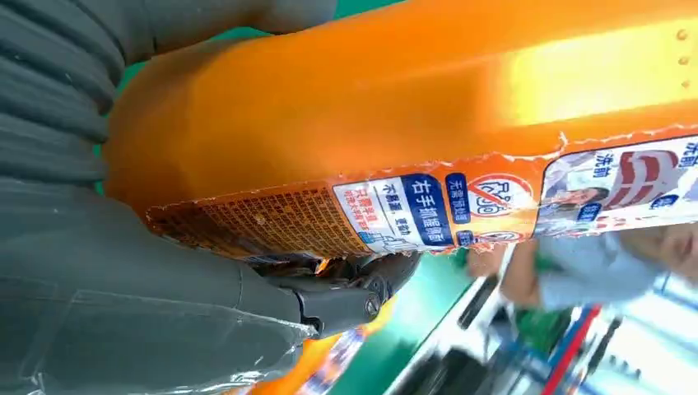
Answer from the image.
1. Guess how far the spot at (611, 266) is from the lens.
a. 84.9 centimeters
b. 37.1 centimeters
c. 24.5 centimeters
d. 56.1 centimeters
a. 84.9 centimeters
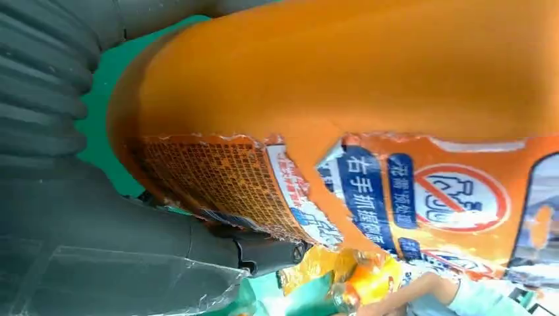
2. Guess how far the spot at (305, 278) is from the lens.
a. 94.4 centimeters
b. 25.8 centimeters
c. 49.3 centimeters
c. 49.3 centimeters
